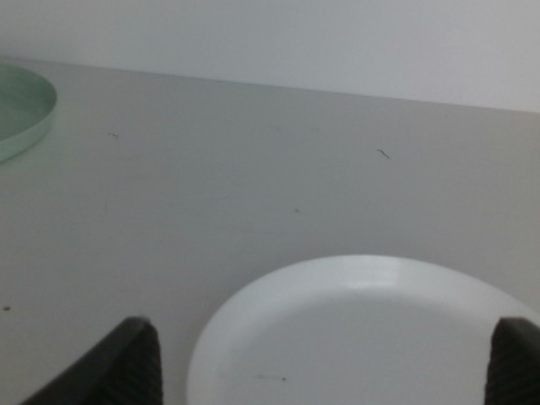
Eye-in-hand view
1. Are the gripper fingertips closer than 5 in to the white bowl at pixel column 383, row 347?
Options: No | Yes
No
